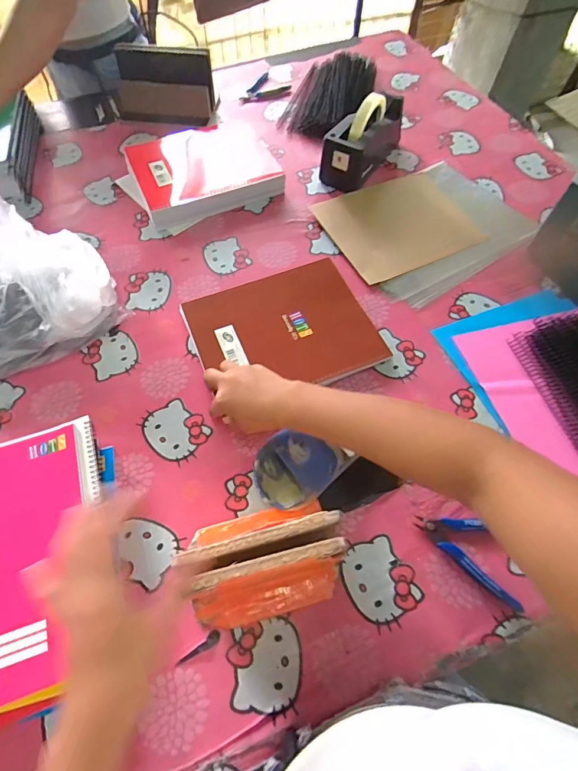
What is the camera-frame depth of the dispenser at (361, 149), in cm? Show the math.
Opposite edges: (402, 96), (322, 183)
True size across the line of sight: about 21.7 cm
Apparent size = sqrt((402 - 322)^2 + (183 - 96)^2) = 118 px
Focal length: about 430 px
Depth = focal length * true size / apparent size = 430 * 21.7 / 118 = 79.1 cm
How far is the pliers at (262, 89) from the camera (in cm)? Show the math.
Opposite edges: (240, 97), (291, 85)
True size across the line of sight: about 12.4 cm
Apparent size = sqrt((291 - 240)^2 + (97 - 85)^2) = 52 px
Depth = focal length * true size / apparent size = 430 * 12.4 / 52 = 102.5 cm
